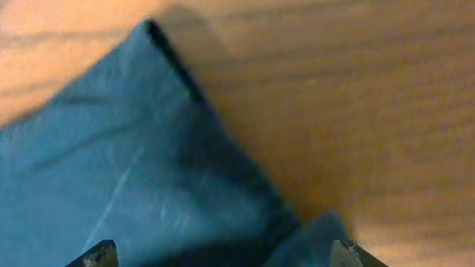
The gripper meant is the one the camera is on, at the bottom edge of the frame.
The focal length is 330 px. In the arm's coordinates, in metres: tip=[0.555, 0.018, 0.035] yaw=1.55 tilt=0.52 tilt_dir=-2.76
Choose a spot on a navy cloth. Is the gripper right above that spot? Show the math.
Navy cloth: at (121, 168)
Going straight down, the gripper lands at: (243, 235)
Error right in the image ≈ -0.057 m
Error up in the image ≈ 0.027 m
Image right, in the arm's axes = (cos(yaw), sin(yaw)) = (cos(1.55), sin(1.55)) = (0.021, 1.000)
Image up, in the arm's axes = (-sin(yaw), cos(yaw)) = (-1.000, 0.021)
Move = error right * image right + error up * image up = -0.057 * (0.021, 1.000) + 0.027 * (-1.000, 0.021) = (-0.028, -0.056) m
Goal = tip + move = (0.555, 0.018) + (-0.028, -0.056) = (0.527, -0.038) m
Distance to move = sqrt((-0.028)^2 + (-0.056)^2) = 0.063 m
Lined up (within 0.02 m)? 0.063 >= 0.02, so no
